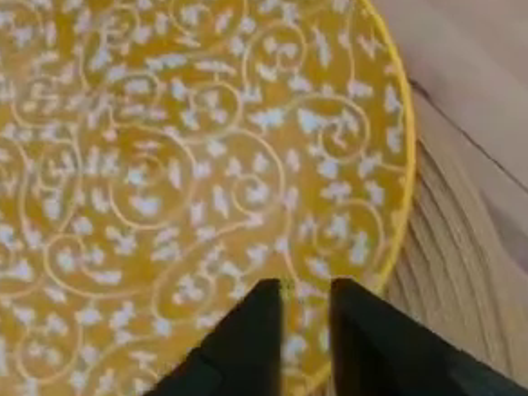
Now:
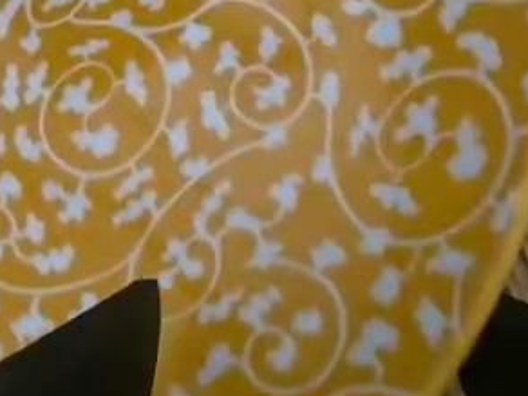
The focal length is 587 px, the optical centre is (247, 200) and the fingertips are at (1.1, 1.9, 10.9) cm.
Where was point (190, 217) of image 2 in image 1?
[198, 262]
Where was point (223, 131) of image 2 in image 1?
[225, 212]
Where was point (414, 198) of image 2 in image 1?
[329, 269]
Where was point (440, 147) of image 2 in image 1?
[346, 243]
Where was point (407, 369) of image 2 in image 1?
[309, 363]
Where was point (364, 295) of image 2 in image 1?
[293, 321]
